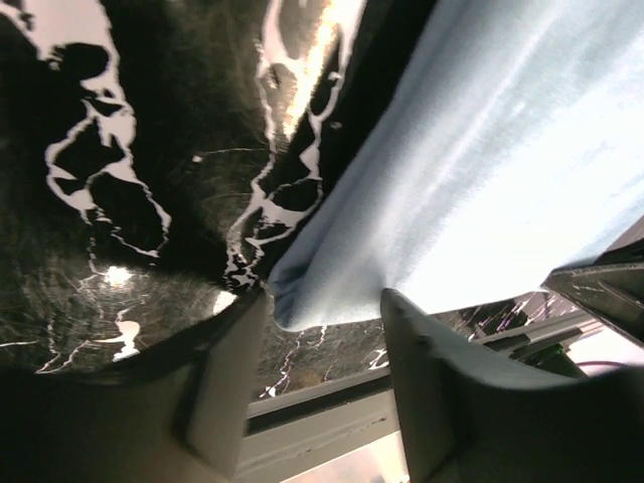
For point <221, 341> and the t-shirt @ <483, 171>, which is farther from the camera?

the t-shirt @ <483, 171>

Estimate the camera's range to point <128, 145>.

9 centimeters

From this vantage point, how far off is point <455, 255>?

18 centimeters

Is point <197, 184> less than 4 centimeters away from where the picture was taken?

no

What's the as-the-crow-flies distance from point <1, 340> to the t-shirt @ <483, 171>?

16 centimeters

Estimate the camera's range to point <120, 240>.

11 centimeters

